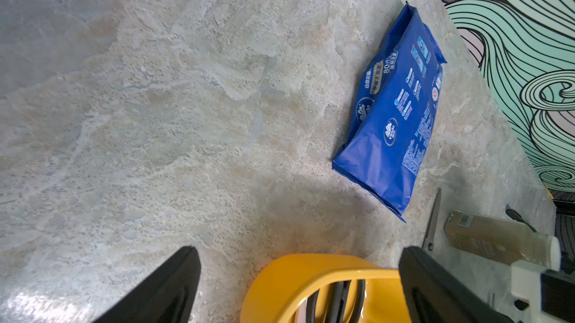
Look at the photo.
Q1. Sideways move to line up with the blue wipes pack at pixel (378, 159), please.
A1. right: 0.082 m

Q2. Going 0.06 m along the direction the fingers point: short of the blue wipes pack at pixel (378, 159) still?
A2. yep

